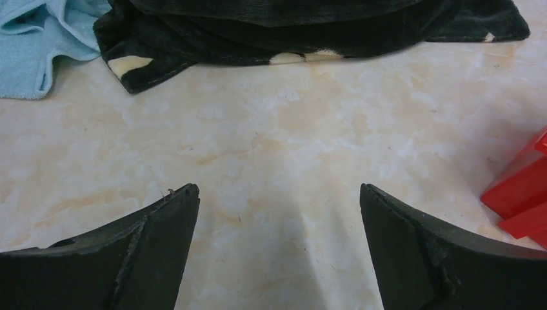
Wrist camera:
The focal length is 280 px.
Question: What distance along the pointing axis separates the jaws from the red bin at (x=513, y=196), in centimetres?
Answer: Looks like 1.5 cm.

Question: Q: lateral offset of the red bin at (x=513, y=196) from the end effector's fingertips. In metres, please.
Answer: It's 0.156 m right.

